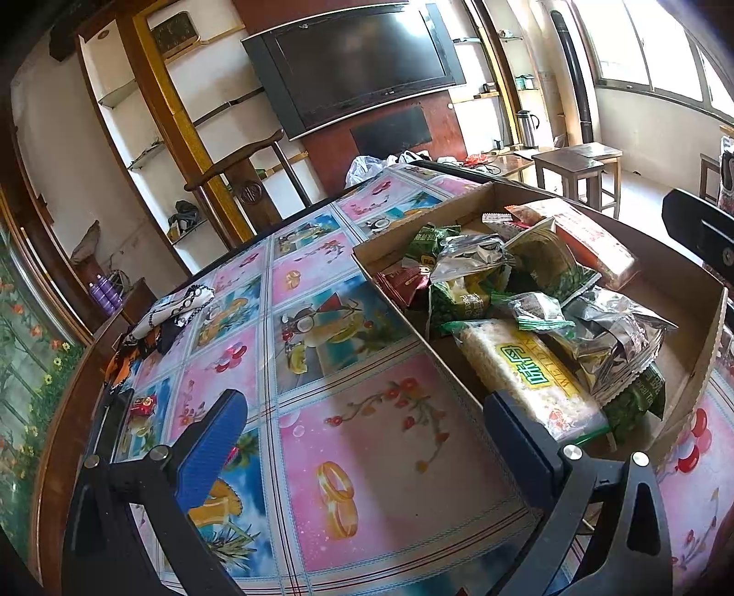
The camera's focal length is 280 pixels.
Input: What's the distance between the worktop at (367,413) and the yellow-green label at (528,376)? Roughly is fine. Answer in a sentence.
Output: Going straight from the worktop at (367,413) to the yellow-green label at (528,376) covers 0.11 metres.
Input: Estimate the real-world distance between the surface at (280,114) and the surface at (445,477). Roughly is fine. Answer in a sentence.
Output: The segment joining the surface at (280,114) and the surface at (445,477) has a length of 1.56 metres.
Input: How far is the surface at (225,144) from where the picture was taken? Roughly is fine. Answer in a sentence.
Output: The distance between the lens and the surface at (225,144) is 1.22 metres.
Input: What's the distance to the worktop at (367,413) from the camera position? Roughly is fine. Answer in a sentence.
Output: In camera coordinates, the worktop at (367,413) has a depth of 0.19 metres.
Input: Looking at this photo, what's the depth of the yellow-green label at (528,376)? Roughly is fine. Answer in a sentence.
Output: The camera sees the yellow-green label at (528,376) at a depth of 0.12 metres.
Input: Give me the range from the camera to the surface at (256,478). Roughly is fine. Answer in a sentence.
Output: The distance from the camera to the surface at (256,478) is 0.17 metres.
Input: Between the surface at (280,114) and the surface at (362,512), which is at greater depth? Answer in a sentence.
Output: Comparing the surface at (280,114) with the surface at (362,512), the object at greater depth is the surface at (280,114).
